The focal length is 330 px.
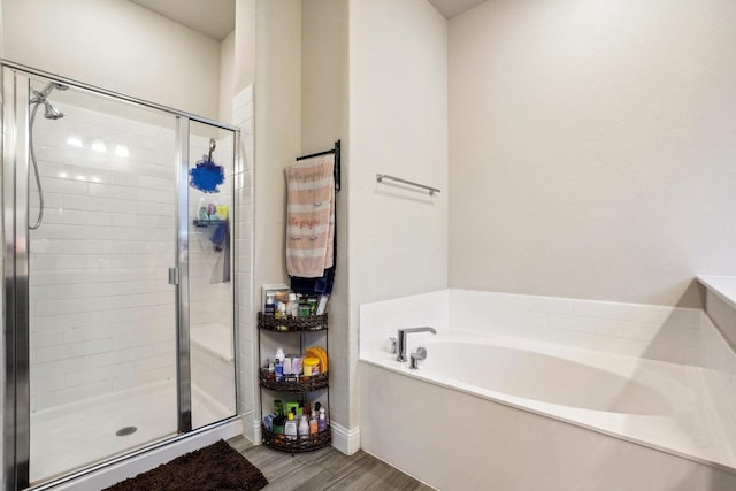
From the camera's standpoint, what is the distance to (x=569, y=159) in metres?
2.06

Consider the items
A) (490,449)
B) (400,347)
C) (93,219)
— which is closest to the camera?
(490,449)

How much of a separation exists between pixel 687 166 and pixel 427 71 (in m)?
1.64

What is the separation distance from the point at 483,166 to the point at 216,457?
2460 millimetres

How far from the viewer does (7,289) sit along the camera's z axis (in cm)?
138

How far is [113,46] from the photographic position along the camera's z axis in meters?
2.46

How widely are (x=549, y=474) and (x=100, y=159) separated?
302 centimetres

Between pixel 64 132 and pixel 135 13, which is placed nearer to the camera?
pixel 64 132

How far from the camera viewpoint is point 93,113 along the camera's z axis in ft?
6.97

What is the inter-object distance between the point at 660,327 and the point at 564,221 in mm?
743

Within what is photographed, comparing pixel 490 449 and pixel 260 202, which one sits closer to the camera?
pixel 490 449

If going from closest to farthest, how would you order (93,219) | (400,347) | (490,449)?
1. (490,449)
2. (400,347)
3. (93,219)

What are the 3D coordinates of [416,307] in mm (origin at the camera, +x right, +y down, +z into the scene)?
(335, 425, 2283)

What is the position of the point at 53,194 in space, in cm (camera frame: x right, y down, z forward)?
(-190, -31, 202)

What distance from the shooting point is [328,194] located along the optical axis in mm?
1848

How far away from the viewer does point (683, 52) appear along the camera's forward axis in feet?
5.66

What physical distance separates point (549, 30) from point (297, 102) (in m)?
1.69

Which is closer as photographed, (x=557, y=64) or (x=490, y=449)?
(x=490, y=449)

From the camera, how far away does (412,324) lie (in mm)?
2238

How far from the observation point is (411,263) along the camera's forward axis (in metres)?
2.27

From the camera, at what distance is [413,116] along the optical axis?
229 cm

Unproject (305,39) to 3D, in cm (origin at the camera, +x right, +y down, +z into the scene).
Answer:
(-40, -132, 214)

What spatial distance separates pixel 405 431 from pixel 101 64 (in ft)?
10.4
